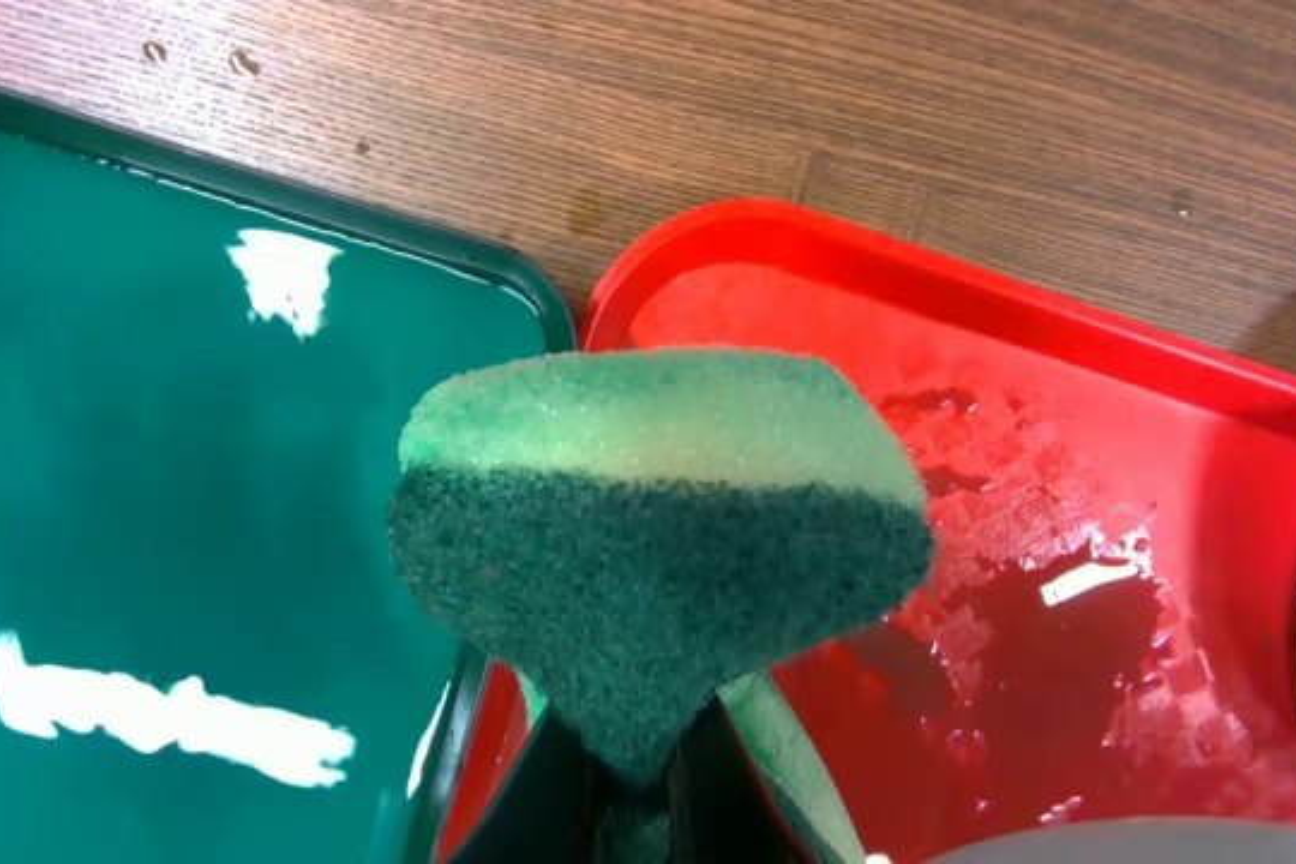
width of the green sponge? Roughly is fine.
47 millimeters
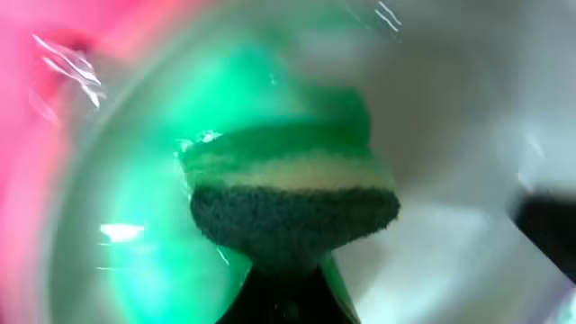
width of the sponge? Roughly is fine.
56 millimeters
